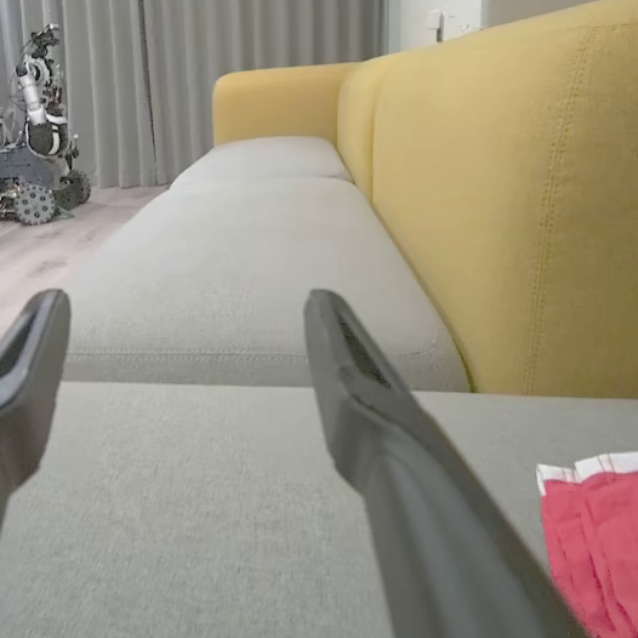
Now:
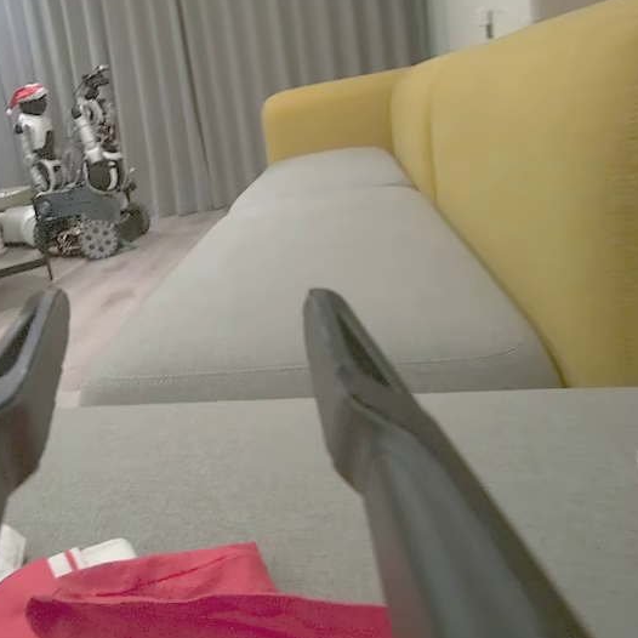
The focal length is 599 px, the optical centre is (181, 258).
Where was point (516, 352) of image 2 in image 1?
[430, 352]
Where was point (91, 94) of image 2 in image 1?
[39, 52]
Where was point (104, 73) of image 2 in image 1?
[55, 32]
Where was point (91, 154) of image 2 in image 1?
[34, 116]
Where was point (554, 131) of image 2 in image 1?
[489, 137]
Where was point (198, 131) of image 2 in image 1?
[147, 104]
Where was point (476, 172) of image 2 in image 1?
[411, 172]
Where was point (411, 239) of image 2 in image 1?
[343, 232]
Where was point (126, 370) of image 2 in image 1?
hidden
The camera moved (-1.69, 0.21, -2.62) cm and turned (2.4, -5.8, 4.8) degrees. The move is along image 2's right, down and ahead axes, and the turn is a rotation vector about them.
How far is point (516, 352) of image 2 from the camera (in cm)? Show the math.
Match in image 1: (430, 352)
Lens distortion: small
Without the rotation = (430, 352) rotated by (-2.4, 5.8, -4.8) degrees = (515, 358)
Parallax in y = 358 − 352 = 6 px, too small to triangulate
Depth ≈ 63.9 cm
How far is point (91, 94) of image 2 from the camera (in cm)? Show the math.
Match in image 1: (39, 52)
Lens distortion: small
Without the rotation = (39, 52) rotated by (-2.4, 5.8, -4.8) degrees = (88, 93)
Parallax in x = 88 − 91 = -3 px, too small to triangulate
Depth ≈ 308.6 cm
